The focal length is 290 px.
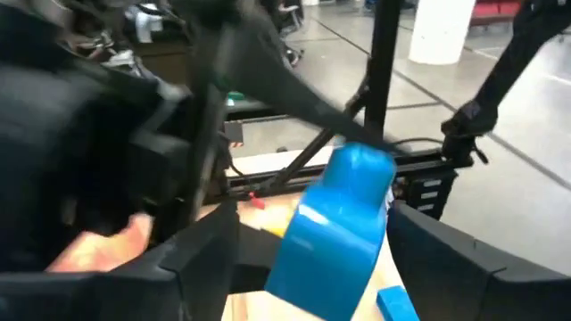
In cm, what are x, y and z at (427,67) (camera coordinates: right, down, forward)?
(203.3, -139.9, 417.7)

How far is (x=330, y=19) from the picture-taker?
239.94 inches

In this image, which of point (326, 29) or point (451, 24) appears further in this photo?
point (326, 29)

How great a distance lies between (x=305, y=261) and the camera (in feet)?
0.320

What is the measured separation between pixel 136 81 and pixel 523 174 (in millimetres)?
2695

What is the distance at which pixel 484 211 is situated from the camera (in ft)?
5.921

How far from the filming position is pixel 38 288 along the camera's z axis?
35 mm

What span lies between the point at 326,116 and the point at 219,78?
0.044 meters

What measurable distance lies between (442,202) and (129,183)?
2.683 feet

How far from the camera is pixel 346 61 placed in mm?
4272

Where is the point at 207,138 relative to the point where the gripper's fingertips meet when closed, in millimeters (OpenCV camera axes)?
(-43, -29, 10)

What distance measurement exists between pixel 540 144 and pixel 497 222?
1.245 metres

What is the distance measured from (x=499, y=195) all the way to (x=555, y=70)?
10.927 ft

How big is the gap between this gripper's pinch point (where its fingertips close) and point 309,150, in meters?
0.525

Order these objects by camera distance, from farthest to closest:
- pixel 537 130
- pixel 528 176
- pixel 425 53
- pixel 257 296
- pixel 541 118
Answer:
pixel 425 53 → pixel 541 118 → pixel 537 130 → pixel 528 176 → pixel 257 296

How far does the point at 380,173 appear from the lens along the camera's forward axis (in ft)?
0.343

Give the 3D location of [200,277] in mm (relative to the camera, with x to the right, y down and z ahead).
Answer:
(-21, 28, 69)

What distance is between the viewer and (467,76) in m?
3.807

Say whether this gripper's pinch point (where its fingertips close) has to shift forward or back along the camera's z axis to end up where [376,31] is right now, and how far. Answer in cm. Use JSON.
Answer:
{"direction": "forward", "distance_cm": 40.1}

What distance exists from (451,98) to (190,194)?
3.737 metres

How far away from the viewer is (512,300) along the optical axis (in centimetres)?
5.3

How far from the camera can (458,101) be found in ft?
10.425

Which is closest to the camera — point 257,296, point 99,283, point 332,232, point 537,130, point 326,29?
point 99,283

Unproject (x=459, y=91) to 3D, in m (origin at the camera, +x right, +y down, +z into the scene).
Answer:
(2.037, -0.858, 3.416)

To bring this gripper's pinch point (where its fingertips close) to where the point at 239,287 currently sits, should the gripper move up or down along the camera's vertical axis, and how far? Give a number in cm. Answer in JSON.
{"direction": "down", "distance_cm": 3.2}

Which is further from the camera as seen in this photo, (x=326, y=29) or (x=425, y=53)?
(x=326, y=29)

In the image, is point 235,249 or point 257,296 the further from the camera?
point 257,296
